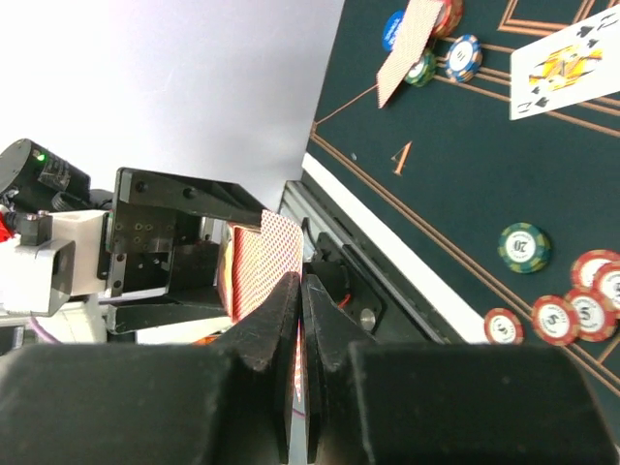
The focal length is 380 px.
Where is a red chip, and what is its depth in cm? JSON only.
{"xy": [554, 317], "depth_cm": 30.2}
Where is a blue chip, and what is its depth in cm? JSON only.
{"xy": [392, 24], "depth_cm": 49.5}
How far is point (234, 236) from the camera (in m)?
0.25
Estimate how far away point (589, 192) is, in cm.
28.7
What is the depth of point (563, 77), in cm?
30.6
